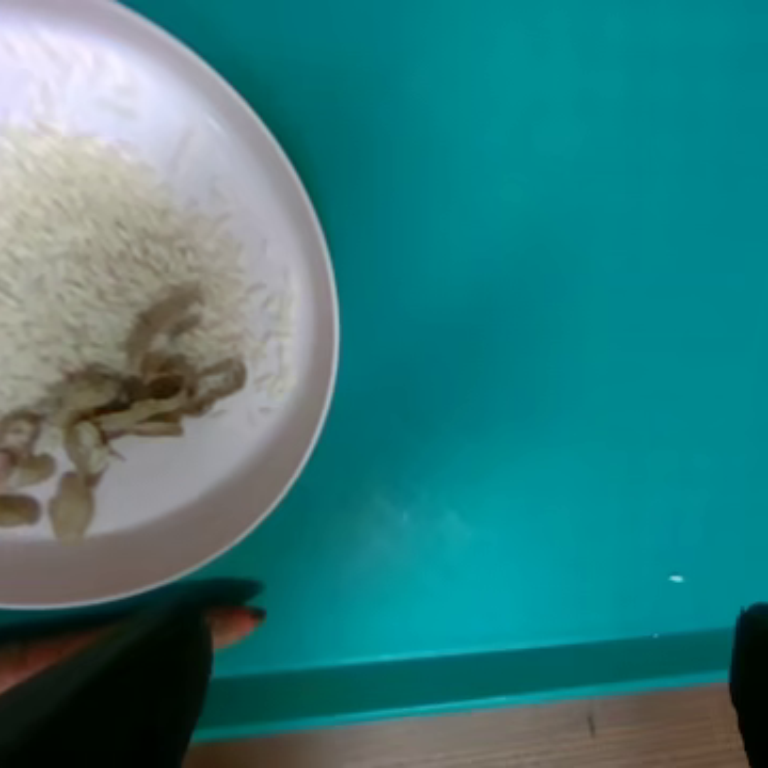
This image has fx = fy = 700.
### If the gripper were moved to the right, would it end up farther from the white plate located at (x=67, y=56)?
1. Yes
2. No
1

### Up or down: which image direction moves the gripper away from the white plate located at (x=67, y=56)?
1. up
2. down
2

